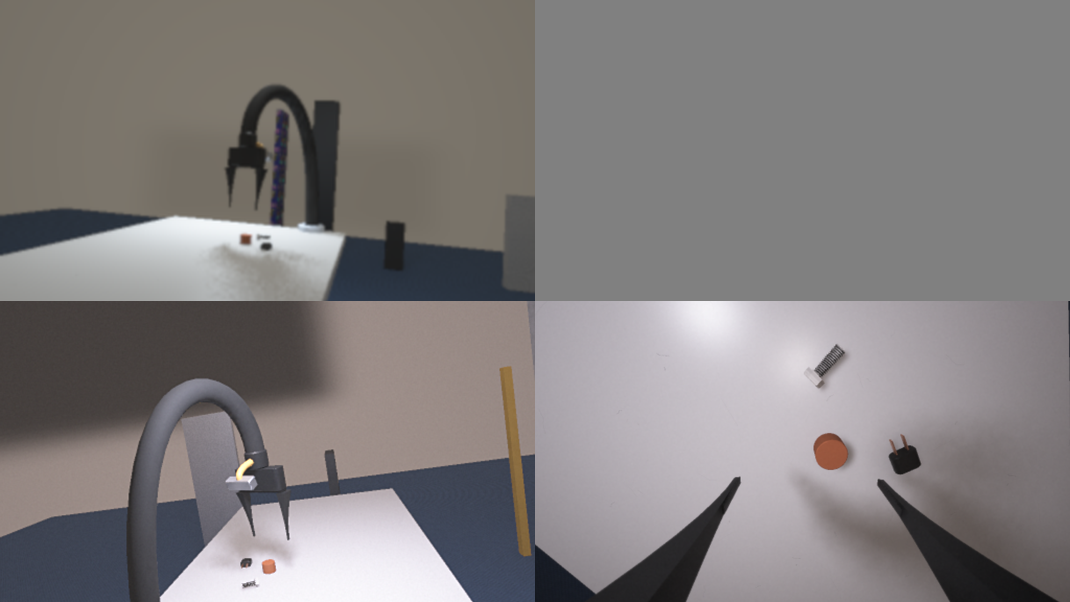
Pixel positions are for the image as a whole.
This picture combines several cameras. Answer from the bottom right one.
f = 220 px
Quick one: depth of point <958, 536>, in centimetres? 30.5 cm
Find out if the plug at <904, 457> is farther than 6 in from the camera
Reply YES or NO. YES
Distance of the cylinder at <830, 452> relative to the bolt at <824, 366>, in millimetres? 81 mm
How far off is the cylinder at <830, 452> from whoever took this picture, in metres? 0.225 m
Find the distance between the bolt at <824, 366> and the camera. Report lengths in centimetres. 20.4 cm
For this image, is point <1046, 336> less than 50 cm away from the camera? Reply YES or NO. YES
